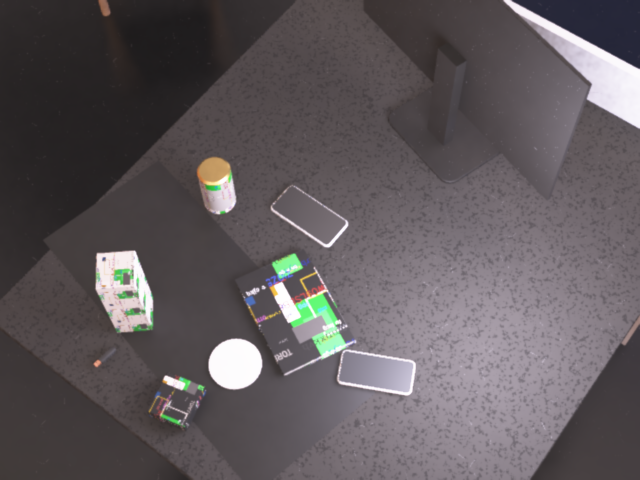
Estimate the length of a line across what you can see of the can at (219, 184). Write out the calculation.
Physical size ~ 6.3 cm
Opposite edges: (201, 188), (232, 182)
Apparent size = sqrt((232 - 201)**2 + (188 - 182)**2) = 32 px
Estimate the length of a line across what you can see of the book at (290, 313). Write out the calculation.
Physical size ~ 15.1 cm
Opposite edges: (260, 329), (328, 293)
Apparent size = sqrt((328 - 260)**2 + (329 - 293)**2) = 77 px
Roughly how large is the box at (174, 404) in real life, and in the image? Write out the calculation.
Physical size ~ 8.6 cm
Opposite edges: (166, 422), (187, 380)
Apparent size = sqrt((187 - 166)**2 + (422 - 380)**2) = 47 px
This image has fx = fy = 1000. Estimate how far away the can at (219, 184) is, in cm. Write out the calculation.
Depth = focal length * physical size / apparent size = 1000 * 6.3 / 32 = 196.9 cm
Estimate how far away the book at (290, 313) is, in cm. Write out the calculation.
Depth = focal length * physical size / apparent size = 1000 * 15.1 / 77 = 196.1 cm
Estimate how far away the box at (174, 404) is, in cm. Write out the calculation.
Depth = focal length * physical size / apparent size = 1000 * 8.6 / 47 = 183.0 cm
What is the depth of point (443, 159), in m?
2.111
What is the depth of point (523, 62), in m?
1.735
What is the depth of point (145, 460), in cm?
274.7
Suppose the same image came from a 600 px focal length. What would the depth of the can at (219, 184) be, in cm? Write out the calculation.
Depth = focal length * physical size / apparent size = 600 * 6.3 / 32 = 118.1 cm
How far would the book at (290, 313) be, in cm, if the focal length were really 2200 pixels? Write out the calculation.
Depth = focal length * physical size / apparent size = 2200 * 15.1 / 77 = 431.4 cm
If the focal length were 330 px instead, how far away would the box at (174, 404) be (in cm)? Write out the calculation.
Depth = focal length * physical size / apparent size = 330 * 8.6 / 47 = 60.4 cm
